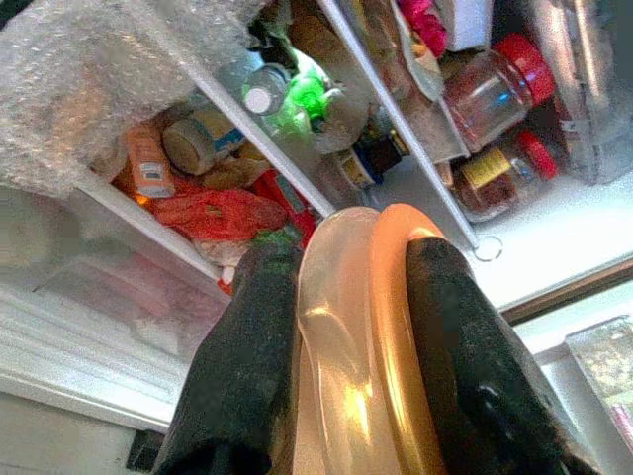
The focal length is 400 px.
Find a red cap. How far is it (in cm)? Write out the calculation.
Position in the image: (515, 47)
Edge pixels: (506, 36), (549, 96)
Apparent size = sqrt((549 - 506)^2 + (96 - 36)^2) = 74 px
True size ≈ 8.9 cm
Depth = focal length * true size / apparent size = 400 * 8.9 / 74 = 48.1 cm
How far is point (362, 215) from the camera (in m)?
0.101
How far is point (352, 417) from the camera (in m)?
0.066
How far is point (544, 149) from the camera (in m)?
0.564
